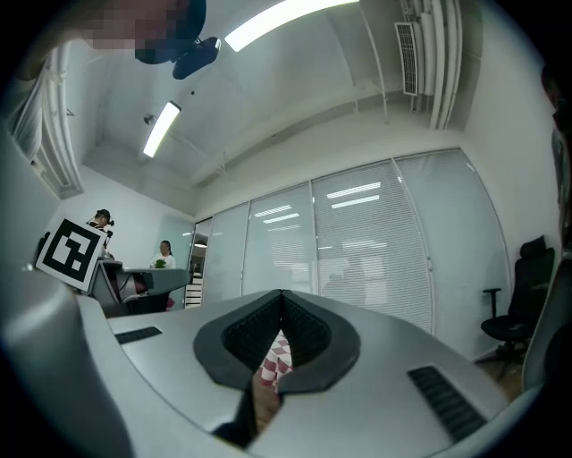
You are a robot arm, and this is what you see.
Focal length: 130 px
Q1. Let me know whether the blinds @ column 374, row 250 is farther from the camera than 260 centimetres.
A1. No.

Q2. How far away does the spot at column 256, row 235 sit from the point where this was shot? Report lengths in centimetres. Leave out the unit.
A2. 196.8

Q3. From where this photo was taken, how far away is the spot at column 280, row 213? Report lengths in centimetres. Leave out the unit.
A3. 190.5

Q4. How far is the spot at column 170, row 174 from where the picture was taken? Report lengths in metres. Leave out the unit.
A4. 2.890

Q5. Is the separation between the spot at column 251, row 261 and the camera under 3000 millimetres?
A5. Yes.

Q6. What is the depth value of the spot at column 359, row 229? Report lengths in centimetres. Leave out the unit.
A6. 132.3

